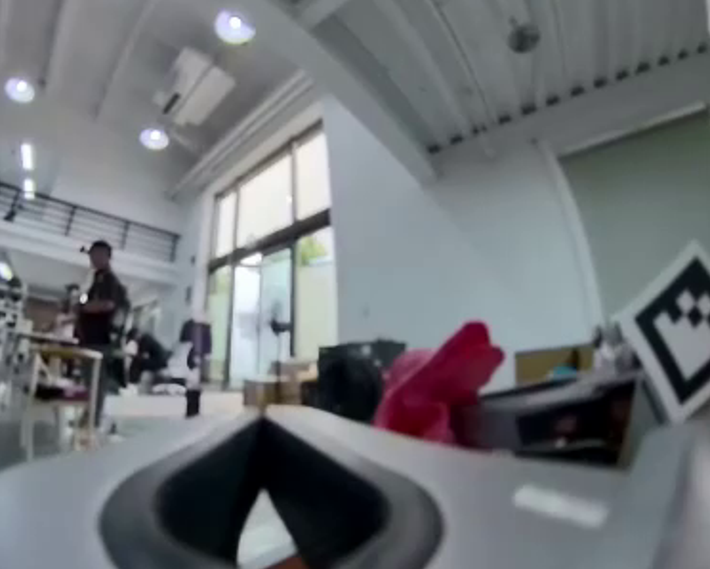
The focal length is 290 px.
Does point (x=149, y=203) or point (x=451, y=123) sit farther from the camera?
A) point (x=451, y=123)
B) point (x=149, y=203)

B) point (x=149, y=203)

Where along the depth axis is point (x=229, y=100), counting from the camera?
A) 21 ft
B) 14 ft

B) 14 ft

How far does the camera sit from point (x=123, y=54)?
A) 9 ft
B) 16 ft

A) 9 ft

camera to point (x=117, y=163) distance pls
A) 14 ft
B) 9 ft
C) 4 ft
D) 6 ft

A) 14 ft

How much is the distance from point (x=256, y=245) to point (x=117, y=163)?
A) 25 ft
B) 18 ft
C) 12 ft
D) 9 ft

C) 12 ft

